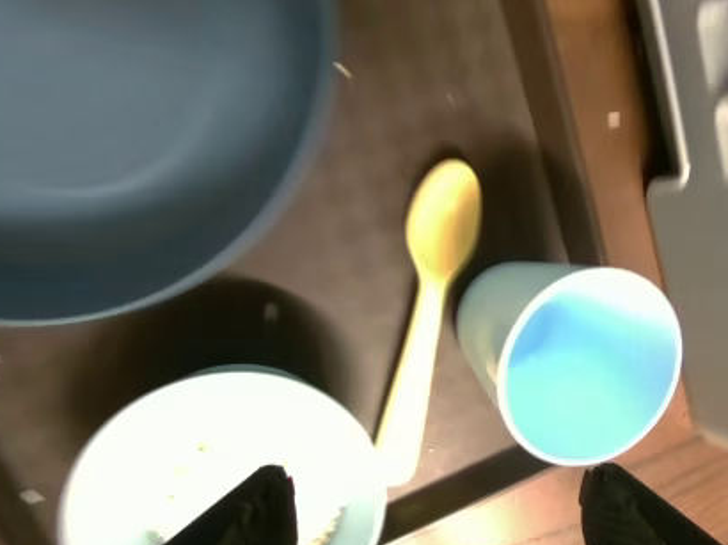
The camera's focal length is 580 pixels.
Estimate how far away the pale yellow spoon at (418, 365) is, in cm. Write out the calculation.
True size ~ 15.9 cm
Opposite edges: (399, 485), (453, 161)
Apparent size = sqrt((453 - 399)**2 + (485 - 161)**2) = 328 px
Depth = focal length * true size / apparent size = 580 * 15.9 / 328 = 28.1 cm
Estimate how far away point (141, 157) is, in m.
0.23
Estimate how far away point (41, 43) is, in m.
0.22
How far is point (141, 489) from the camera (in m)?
0.24
